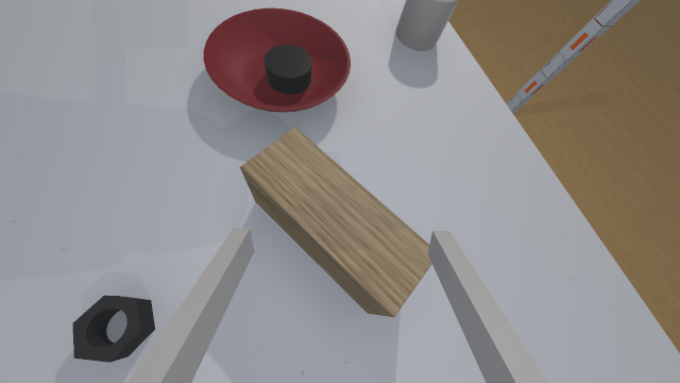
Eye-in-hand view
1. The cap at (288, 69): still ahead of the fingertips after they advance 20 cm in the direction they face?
No.
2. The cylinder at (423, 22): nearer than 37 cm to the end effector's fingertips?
Yes.
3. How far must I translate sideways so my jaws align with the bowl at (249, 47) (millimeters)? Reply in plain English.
In the left-right direction, the bowl at (249, 47) is displaced from the claw by 96 mm left.
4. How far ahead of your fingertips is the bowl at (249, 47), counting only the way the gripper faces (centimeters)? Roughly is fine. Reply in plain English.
Moving straight along its axis, the tool tip reaches the level of the bowl at (249, 47) after 19 cm.
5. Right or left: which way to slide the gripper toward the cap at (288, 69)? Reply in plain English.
To line up with the cap at (288, 69), the gripper must shift left.
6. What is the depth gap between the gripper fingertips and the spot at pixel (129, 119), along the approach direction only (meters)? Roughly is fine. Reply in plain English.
Ignoring sideways offset, the spot at pixel (129, 119) is ahead of the fingertips along the gripper's pointing direction by 0.12 m.
